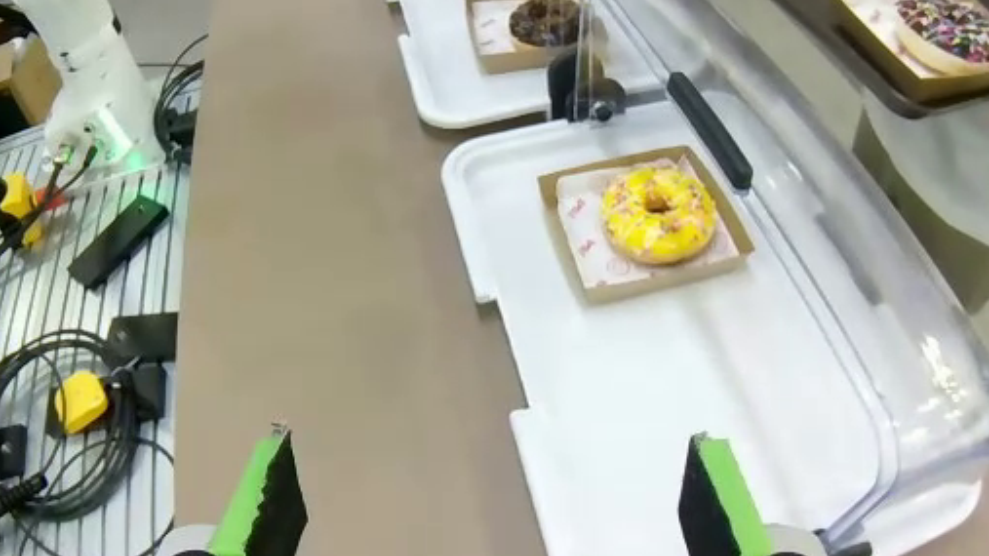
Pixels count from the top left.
> If the camera had to face away from the yellow donut, which way would it rotate, right or left?
Left
> Placing a thin print of this photo face down on a lightbox and looking down through the paper, which side would the tray at pixel <763, 377> appear on: left or right?
Left
